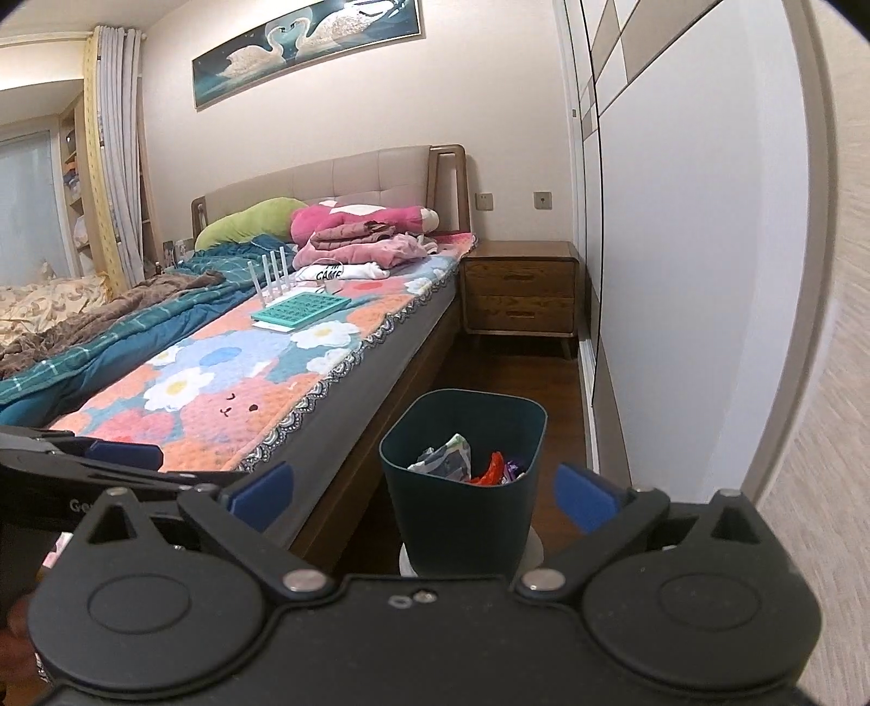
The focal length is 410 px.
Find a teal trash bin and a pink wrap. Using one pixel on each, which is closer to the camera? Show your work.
Teal trash bin: pixel (457, 528), depth ≈ 52.4 cm
Pink wrap: pixel (400, 249), depth ≈ 132.3 cm
Depths: 52.4 < 132.3
Closer: teal trash bin
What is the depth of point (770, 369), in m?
0.18
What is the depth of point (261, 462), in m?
0.53
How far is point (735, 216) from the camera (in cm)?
22.5
